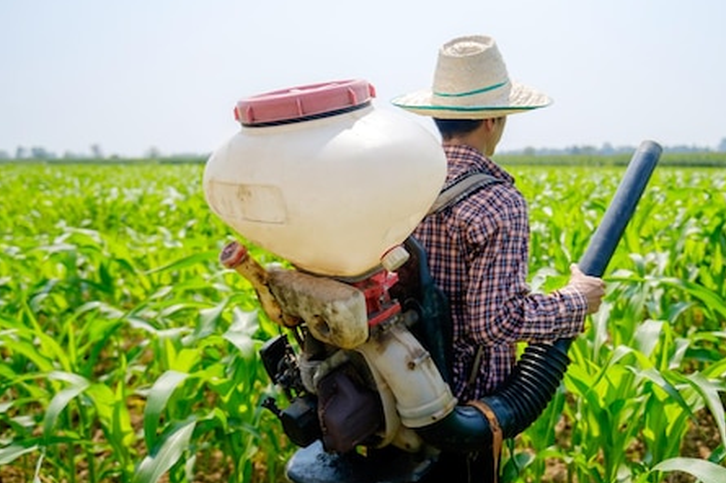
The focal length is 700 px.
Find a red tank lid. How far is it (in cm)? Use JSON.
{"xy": [304, 101], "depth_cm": 113.6}
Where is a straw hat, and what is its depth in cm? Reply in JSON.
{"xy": [472, 85], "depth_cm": 156.9}
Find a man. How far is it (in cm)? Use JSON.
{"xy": [480, 281], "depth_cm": 147.8}
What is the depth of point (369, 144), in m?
1.132
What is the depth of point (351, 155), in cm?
111.4
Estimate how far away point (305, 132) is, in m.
1.130
